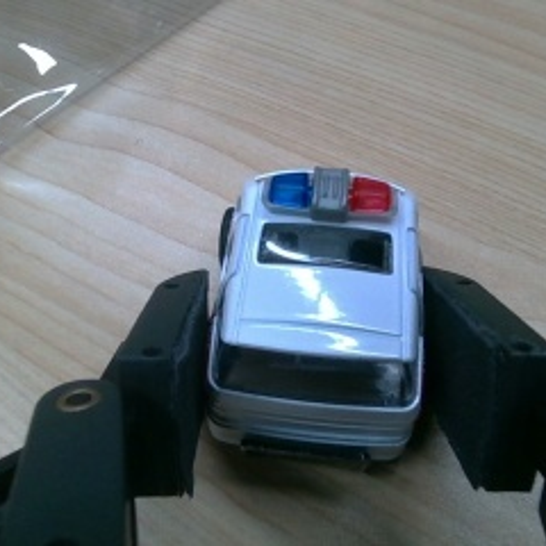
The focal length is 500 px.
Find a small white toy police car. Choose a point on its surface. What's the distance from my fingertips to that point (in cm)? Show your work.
Where the fingertips would meet: at (308, 301), depth ~ 11.2 cm
Small white toy police car: at (315, 362), depth ~ 7.6 cm
Ahead = object depth - fingertip depth = 7.6 - 11.2 = -3.6 cm
Right of the fingertips ~ -0.2 cm
Down from the fingertips ~ 0.7 cm
Straight-line distance = sqrt(ahead**2 + right**2 + down**2) = sqrt((-3.6)**2 + (-0.2)**2 + 0.7**2) = 3.7 cm
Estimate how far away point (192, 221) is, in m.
0.130
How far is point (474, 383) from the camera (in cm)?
7.3
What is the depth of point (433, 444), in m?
0.097
